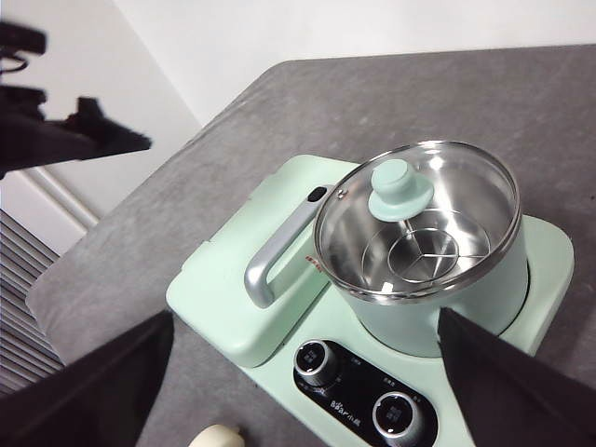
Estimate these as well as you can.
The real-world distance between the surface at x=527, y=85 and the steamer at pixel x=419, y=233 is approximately 15.1 in.
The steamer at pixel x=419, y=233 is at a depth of 13.3 in.
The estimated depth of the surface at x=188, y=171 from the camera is 33.9 in.
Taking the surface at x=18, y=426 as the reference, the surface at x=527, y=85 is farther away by 20.3 in.
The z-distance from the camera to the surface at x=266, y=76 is 40.7 in.
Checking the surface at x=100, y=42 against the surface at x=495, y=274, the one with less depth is the surface at x=495, y=274.
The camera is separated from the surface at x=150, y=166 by 62.6 in.
